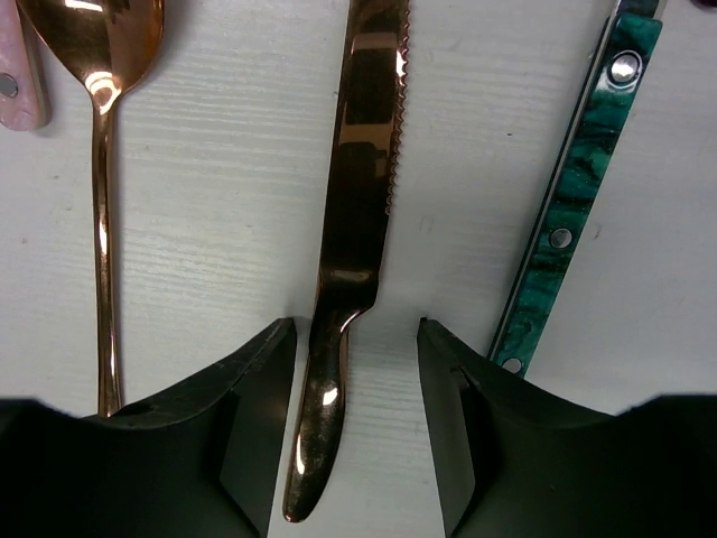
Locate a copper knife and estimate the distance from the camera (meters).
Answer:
(361, 168), 0.130 meters

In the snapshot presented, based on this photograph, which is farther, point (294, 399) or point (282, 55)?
point (294, 399)

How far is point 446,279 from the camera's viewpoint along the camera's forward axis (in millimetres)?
144

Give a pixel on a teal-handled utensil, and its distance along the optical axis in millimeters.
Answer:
(571,214), 125 millimeters

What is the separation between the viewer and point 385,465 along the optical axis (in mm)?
173

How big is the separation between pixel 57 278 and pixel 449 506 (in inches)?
5.49

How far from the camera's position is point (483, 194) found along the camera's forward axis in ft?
0.438

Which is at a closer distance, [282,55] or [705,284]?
[282,55]

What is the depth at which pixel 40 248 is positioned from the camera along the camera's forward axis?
143mm

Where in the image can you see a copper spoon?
[102, 67]

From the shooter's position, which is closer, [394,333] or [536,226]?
[536,226]

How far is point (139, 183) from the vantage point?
134mm

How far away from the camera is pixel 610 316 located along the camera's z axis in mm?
148

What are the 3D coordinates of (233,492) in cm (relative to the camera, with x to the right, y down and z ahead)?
(-2.2, 4.0, 7.9)

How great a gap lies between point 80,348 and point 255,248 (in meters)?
0.077

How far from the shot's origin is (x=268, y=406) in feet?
0.348

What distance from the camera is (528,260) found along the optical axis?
0.132 metres

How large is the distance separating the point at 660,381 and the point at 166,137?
185 millimetres

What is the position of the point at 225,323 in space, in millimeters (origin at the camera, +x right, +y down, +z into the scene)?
(-44, 19, 151)

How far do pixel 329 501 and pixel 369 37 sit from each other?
0.171 meters
